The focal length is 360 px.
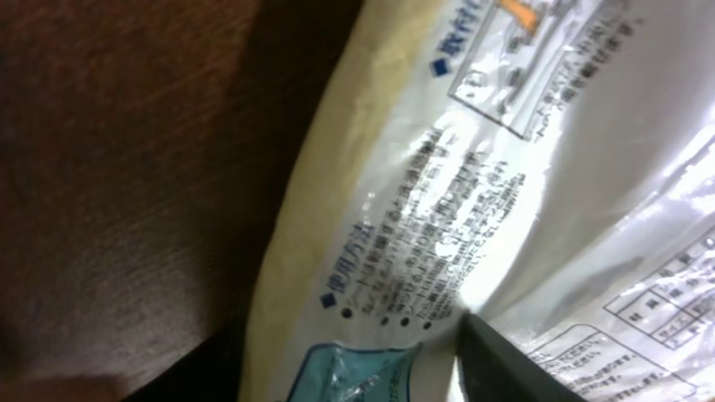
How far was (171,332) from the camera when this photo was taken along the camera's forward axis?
0.103 m

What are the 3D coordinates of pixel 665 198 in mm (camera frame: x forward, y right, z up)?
(79, 69, 0)

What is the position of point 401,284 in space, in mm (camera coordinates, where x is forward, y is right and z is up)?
(73, 10, -17)

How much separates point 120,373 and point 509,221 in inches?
4.54

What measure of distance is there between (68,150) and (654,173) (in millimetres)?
126

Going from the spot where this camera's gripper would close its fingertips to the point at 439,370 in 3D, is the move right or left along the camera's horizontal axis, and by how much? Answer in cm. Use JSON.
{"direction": "right", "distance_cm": 2.1}

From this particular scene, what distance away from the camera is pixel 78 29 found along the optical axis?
7.0cm

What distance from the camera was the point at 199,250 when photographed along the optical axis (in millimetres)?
94

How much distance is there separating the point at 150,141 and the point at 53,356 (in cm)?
7.1

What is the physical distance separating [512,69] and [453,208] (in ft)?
0.090

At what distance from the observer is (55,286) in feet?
0.299

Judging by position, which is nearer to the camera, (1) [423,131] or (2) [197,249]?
(1) [423,131]

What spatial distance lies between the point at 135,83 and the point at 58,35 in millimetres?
15

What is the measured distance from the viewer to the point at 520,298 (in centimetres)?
8.6

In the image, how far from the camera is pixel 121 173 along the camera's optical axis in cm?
8.2

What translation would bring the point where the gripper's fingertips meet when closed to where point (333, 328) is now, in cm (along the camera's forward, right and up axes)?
(-2.1, -0.4, 0.8)

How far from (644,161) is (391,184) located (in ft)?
0.183

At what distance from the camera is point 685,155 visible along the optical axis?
7.6cm

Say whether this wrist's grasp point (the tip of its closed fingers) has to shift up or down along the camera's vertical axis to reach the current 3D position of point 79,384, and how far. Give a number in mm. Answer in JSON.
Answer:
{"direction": "down", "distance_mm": 19}

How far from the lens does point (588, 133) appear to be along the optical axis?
76 millimetres

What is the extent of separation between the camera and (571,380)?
0.101 metres

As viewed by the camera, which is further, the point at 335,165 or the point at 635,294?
the point at 635,294

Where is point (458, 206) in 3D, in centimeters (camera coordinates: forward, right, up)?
(7.0, 2.0, -0.1)

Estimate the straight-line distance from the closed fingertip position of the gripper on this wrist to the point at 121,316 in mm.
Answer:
64
